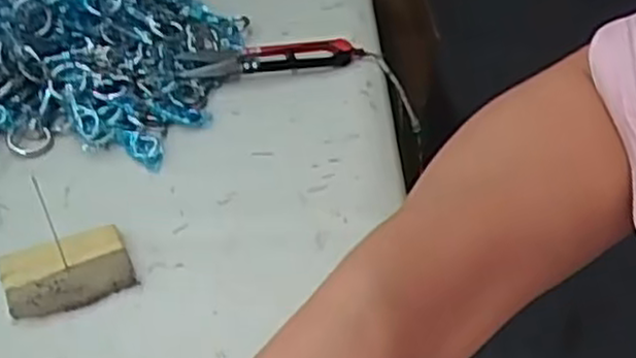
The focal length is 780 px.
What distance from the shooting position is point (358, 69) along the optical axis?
1.550ft

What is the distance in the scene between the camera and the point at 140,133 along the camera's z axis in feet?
1.377

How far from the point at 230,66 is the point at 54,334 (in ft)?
0.657

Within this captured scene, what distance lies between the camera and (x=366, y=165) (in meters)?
0.404

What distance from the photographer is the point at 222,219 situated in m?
0.379

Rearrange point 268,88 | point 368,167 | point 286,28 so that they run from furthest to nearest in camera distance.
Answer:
point 286,28 > point 268,88 > point 368,167

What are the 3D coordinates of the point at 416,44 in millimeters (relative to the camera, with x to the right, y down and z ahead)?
(184, -249, 1454)

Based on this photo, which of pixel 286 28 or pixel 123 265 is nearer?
pixel 123 265

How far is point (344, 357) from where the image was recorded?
21.4 centimetres

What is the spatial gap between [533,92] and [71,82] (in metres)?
0.249

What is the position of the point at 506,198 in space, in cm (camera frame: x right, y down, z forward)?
(7.1, 0.7, 29.6)

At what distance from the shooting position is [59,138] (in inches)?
16.91

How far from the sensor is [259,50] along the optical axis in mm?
481

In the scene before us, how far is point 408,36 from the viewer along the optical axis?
141.6cm

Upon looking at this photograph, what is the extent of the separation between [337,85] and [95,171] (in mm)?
149

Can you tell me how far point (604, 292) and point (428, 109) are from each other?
3.981ft

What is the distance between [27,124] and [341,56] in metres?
0.187

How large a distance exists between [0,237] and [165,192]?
8.0 centimetres

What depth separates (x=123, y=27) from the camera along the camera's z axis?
1.571ft

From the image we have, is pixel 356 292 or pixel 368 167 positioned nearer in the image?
pixel 356 292

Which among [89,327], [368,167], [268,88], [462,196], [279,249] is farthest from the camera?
[268,88]

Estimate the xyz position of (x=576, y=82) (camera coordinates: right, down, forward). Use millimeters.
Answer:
(116, -43, 350)

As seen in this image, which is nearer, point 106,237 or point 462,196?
point 462,196
